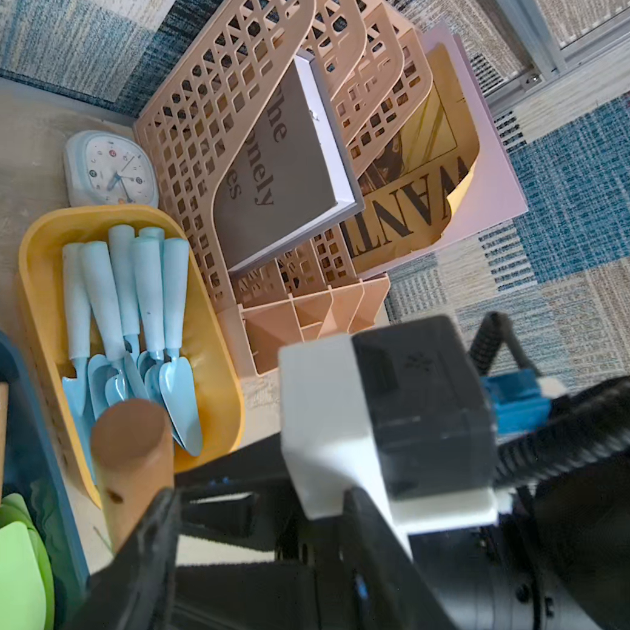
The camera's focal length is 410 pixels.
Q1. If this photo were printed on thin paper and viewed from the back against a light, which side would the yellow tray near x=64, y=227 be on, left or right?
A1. right

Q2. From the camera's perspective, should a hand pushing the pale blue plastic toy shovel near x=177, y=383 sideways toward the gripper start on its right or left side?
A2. left

